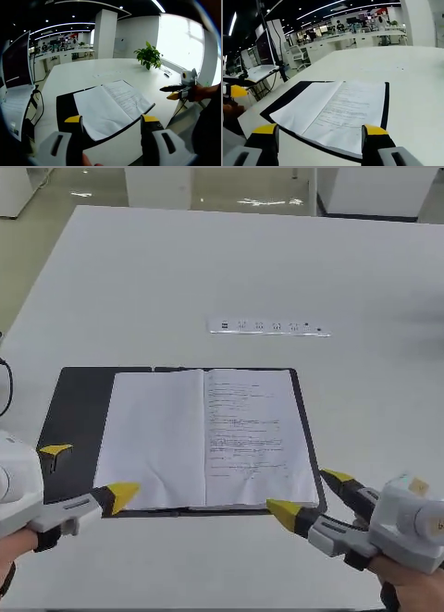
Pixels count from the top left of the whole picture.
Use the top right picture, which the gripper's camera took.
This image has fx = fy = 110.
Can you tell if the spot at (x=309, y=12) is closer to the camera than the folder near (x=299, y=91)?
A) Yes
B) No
B)
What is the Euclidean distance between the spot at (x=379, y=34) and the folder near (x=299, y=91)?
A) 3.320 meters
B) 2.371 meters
B)
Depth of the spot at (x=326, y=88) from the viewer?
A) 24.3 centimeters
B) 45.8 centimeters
B)
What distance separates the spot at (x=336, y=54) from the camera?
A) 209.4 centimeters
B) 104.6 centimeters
B)
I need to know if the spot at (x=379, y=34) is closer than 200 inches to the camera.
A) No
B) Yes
B)
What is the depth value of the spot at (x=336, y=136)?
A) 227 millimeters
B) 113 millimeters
A)
